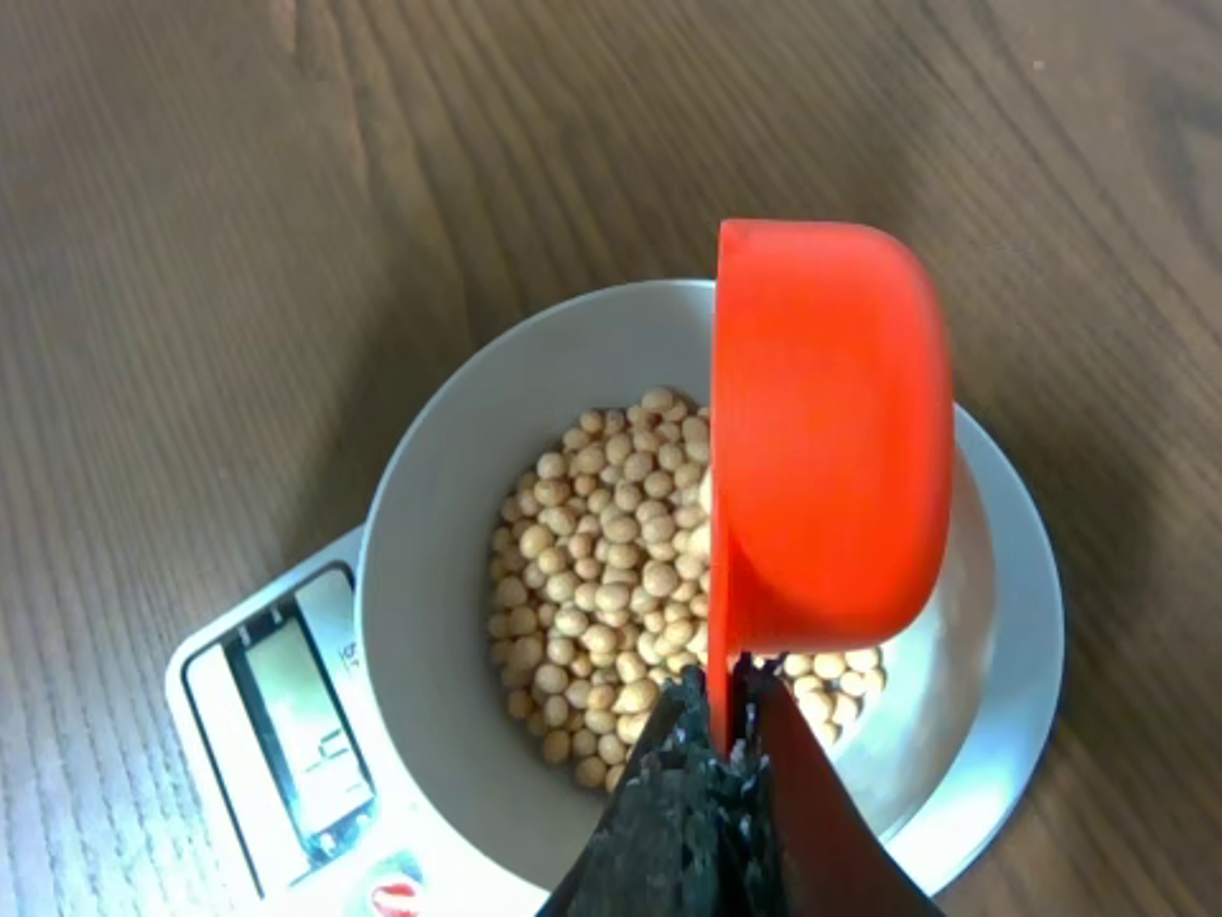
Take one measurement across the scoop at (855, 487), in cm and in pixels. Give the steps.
Real span: about 2.7 cm
Edges: (714, 484), (949, 489)
Apparent span = sqrt((949 - 714)^2 + (489 - 484)^2) = 235 px
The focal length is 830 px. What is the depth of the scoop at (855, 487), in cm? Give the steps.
Depth = focal length * real span / apparent span = 830 * 2.7 / 235 = 9.5 cm
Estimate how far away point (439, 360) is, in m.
0.265
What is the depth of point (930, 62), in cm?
29.3
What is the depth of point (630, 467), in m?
0.194
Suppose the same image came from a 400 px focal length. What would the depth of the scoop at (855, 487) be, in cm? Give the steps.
Depth = focal length * real span / apparent span = 400 * 2.7 / 235 = 4.6 cm
